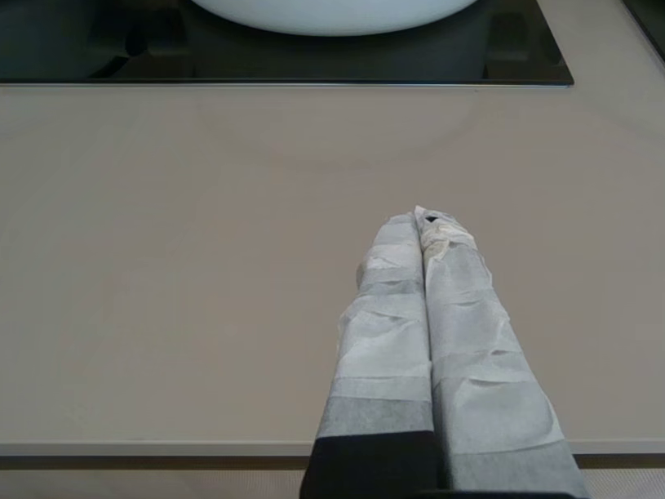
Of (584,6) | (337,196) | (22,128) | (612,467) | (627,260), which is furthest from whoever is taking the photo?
(584,6)

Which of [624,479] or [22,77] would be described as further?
[22,77]

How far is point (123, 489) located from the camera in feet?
0.726

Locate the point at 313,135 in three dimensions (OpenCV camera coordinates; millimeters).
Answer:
(-11, -75, 346)

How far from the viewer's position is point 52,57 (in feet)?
1.384

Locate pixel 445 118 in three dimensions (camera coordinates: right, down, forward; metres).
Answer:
(0.076, -0.088, 0.349)

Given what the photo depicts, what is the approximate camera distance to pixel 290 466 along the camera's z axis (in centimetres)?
21.5

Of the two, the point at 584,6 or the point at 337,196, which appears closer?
the point at 337,196

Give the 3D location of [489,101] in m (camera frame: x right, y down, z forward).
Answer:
(0.110, -0.103, 0.358)

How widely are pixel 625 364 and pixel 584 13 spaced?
33.3 cm

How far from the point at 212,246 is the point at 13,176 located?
14.4 centimetres

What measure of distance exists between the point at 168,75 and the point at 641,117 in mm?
338

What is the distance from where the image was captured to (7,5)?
478mm

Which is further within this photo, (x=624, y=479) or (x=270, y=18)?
(x=270, y=18)

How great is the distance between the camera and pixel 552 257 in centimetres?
27.2

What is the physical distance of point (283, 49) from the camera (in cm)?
41.1

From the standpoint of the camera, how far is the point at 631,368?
23.0 cm

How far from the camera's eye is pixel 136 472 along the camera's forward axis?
0.726ft

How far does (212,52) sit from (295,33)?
67mm

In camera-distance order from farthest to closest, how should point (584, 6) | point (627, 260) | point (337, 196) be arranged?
point (584, 6) → point (337, 196) → point (627, 260)

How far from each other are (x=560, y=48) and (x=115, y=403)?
1.278 ft

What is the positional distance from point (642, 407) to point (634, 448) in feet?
0.066

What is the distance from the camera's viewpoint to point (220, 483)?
0.218m
